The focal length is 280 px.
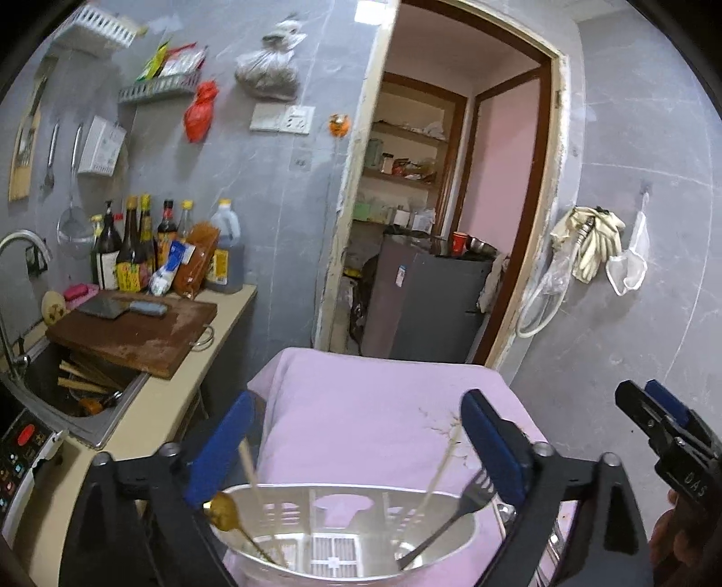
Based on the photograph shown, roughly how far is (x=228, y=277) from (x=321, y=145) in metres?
0.44

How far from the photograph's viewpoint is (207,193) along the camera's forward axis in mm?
660

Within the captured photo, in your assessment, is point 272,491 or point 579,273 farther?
point 579,273

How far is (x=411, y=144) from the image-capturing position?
6.012ft

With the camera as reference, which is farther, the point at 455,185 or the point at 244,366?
the point at 455,185

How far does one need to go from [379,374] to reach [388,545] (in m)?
0.32

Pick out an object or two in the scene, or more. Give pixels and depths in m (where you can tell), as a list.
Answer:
- dark fork [474,495]: 0.162 m
- white utensil holder [343,533]: 0.214 m
- doorway [451,217]: 1.873 m
- gold spoon [224,517]
- counter [149,425]: 0.276 m
- pink tablecloth [370,407]: 0.432 m

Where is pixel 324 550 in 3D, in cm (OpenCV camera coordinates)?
(-3.1, 22.8, 19.6)

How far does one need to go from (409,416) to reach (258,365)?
640mm

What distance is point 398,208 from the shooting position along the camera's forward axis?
198.4cm

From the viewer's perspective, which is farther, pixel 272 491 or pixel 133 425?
pixel 133 425

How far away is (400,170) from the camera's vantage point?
186.4 centimetres

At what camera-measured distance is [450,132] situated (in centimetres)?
167.7

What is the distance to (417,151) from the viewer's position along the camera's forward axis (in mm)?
1858

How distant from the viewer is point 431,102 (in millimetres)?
1643

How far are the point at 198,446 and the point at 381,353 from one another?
146.1 cm

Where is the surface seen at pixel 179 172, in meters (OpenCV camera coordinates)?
(-0.520, -0.418, 0.616)

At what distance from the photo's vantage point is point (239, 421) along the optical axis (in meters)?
0.09
